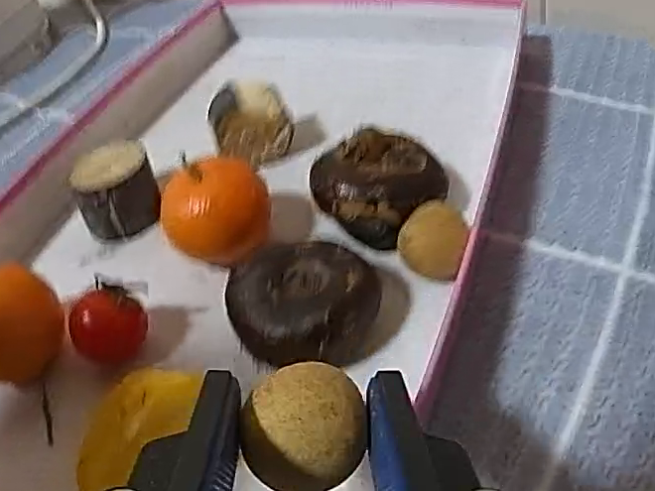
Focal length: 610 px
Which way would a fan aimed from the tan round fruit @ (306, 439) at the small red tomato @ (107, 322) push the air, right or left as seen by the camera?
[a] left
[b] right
[a]
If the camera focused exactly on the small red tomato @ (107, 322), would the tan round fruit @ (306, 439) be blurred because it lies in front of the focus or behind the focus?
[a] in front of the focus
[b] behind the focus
[a]
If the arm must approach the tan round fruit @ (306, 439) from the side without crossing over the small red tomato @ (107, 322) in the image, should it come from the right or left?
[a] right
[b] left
[a]
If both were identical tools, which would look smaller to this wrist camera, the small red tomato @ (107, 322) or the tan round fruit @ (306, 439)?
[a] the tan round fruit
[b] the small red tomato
[b]
